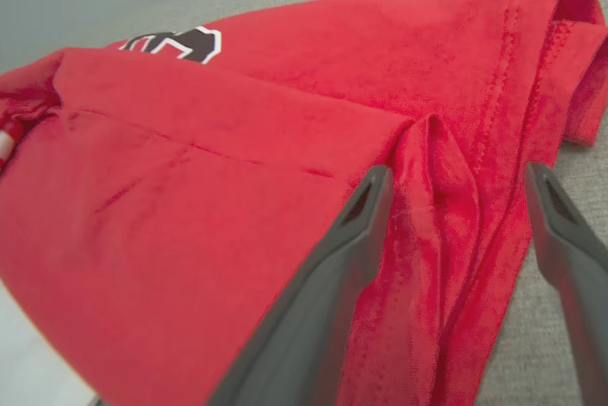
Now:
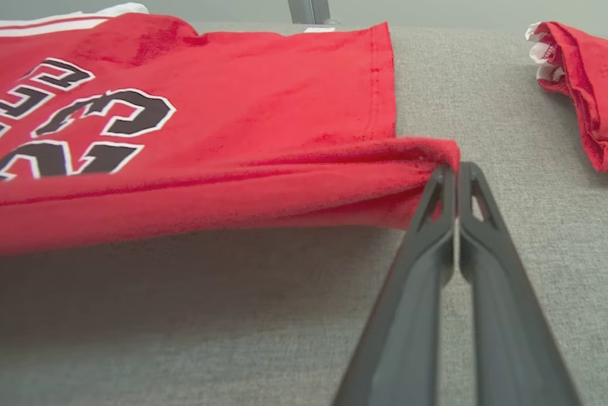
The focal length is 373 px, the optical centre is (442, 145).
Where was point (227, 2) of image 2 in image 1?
out of view
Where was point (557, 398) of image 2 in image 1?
on the gripper
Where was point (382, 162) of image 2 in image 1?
moved
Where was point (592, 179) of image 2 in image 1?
out of view
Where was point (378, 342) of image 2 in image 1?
on the gripper
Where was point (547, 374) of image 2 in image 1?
on the gripper
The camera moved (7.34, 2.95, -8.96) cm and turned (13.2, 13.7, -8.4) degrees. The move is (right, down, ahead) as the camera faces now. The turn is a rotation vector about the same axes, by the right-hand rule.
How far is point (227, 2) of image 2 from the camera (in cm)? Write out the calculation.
Same point in image 1: out of view, so can't triangulate
Depth by eye: about 66.3 cm
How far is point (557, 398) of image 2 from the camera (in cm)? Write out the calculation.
Same point in image 1: it moves with the camera, so can't triangulate
Depth by eye: about 5.0 cm
